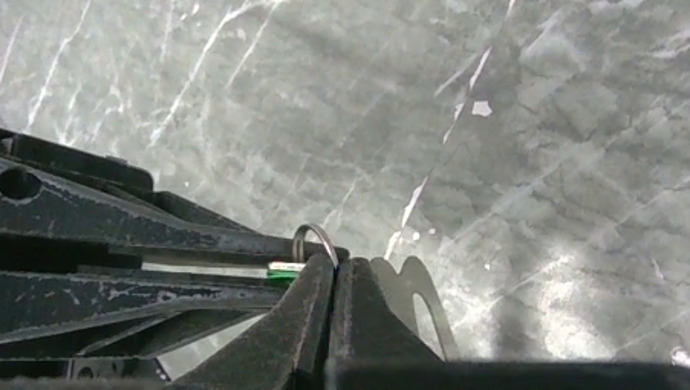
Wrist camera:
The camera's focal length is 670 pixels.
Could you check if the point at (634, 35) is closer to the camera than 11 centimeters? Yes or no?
No
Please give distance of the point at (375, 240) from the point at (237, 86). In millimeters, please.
125 millimeters
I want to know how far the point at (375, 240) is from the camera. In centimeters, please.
29.3 centimeters
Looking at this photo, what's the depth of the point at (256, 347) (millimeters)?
92 millimeters
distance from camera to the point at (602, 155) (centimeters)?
22.0 centimeters
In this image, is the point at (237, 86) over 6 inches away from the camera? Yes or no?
Yes
